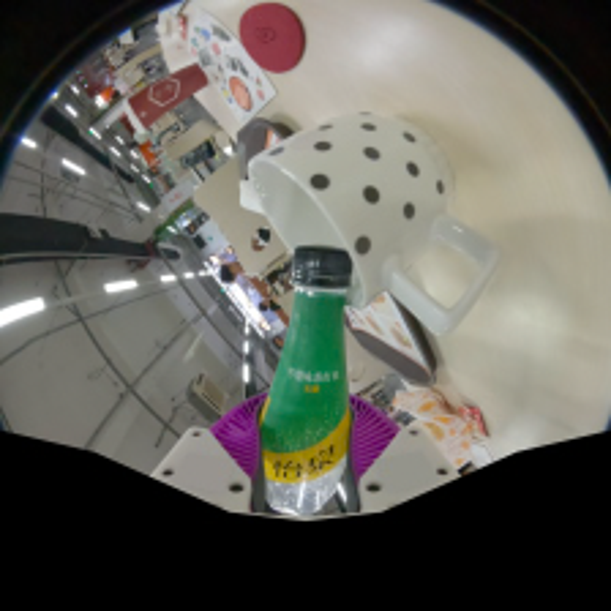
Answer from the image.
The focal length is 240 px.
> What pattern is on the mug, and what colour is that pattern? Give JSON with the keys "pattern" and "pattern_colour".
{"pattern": "polka dots", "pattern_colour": "dark grey"}
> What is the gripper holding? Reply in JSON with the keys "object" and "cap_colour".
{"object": "bottle", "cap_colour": "black"}
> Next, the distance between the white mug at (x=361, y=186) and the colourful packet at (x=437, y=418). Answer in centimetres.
The real-world distance between the white mug at (x=361, y=186) and the colourful packet at (x=437, y=418) is approximately 33.3 centimeters.
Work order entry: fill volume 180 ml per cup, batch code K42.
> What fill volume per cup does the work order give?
The work order gives a fill volume of 180 ml per cup.
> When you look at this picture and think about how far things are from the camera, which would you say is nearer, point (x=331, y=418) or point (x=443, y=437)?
Measured from the camera, the closer of point (x=331, y=418) and point (x=443, y=437) is point (x=331, y=418).
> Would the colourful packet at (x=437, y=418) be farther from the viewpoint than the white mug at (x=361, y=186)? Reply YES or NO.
YES
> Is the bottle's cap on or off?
The bottle's cap is on.
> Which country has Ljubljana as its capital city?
Ljubljana is the capital of Slovenia.
